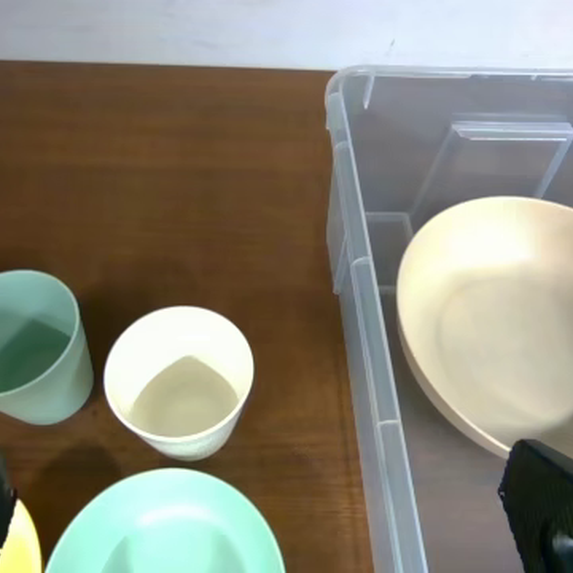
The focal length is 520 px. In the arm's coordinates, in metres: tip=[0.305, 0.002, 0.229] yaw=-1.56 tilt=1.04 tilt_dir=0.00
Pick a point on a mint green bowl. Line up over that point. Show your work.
Mint green bowl: at (171, 522)
Where the gripper would land: below the image
Gap right in the image ~ -0.045 m
Gap up in the image ~ 0.026 m
Image right, in the arm's axes = (cos(yaw), sin(yaw)) = (cos(-1.56), sin(-1.56)) = (0.011, -1.000)
Image up, in the arm's axes = (-sin(yaw), cos(yaw)) = (1.000, 0.011)
Move = gap right * image right + gap up * image up = -0.045 * (0.011, -1.000) + 0.026 * (1.000, 0.011) = (0.026, 0.045) m
New position = tip + move = (0.305, 0.002) + (0.026, 0.045) = (0.331, 0.047) m
Distance to move = sqrt(0.026**2 + 0.045**2) = 0.052 m
Already lined up (within 0.02 m)? 0.052 >= 0.02, so no
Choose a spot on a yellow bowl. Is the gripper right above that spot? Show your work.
Yellow bowl: at (23, 551)
Where the gripper would land: below the image
Gap right in the image ~ -0.123 m
Gap up in the image ~ 0.008 m
Image right, in the arm's axes = (cos(yaw), sin(yaw)) = (cos(-1.56), sin(-1.56)) = (0.011, -1.000)
Image up, in the arm's axes = (-sin(yaw), cos(yaw)) = (1.000, 0.011)
Move = gap right * image right + gap up * image up = -0.123 * (0.011, -1.000) + 0.008 * (1.000, 0.011) = (0.007, 0.123) m
New position = tip + move = (0.305, 0.002) + (0.007, 0.123) = (0.312, 0.125) m
Distance to move = sqrt(0.007**2 + 0.123**2) = 0.123 m
Lined up (within 0.02 m)? 0.123 >= 0.02, so no
